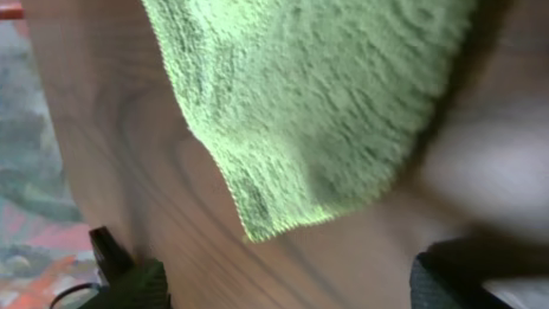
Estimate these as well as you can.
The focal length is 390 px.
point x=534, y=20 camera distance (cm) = 6.1
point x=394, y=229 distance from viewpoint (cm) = 9.8
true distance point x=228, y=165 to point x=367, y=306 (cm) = 7.5
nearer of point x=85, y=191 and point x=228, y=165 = point x=228, y=165
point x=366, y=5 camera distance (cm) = 8.2
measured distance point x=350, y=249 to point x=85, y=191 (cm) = 59.7
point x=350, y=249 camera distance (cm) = 11.5
